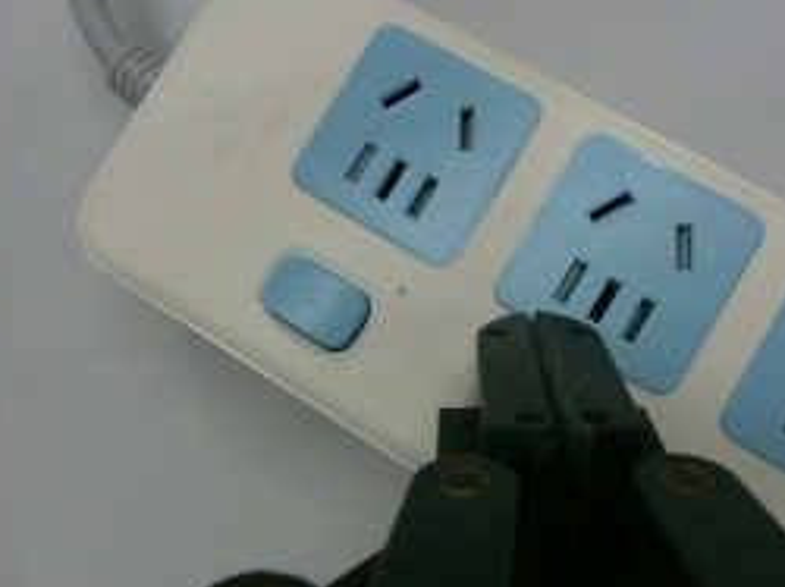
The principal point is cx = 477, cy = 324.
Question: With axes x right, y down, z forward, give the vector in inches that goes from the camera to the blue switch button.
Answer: [-1.1, -0.2, 4.6]

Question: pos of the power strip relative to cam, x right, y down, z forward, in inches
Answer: [-0.8, -0.9, 4.7]

